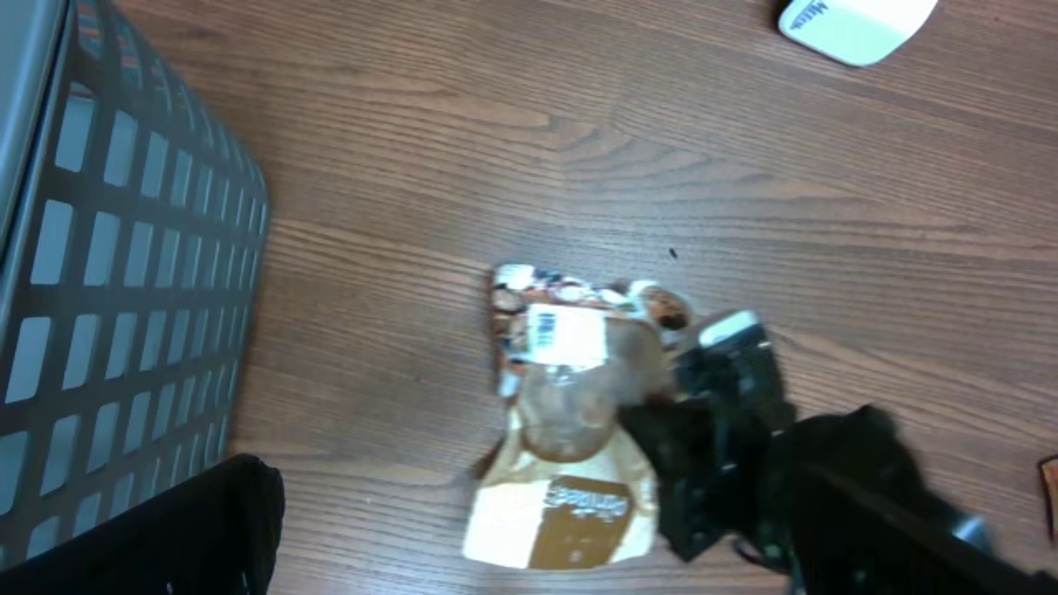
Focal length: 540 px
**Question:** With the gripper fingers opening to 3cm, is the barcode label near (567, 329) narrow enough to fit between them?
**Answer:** no

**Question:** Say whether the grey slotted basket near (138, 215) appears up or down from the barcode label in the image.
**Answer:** up

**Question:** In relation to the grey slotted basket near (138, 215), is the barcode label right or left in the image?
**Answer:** right

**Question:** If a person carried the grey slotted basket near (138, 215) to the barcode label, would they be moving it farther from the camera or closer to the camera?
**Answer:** farther

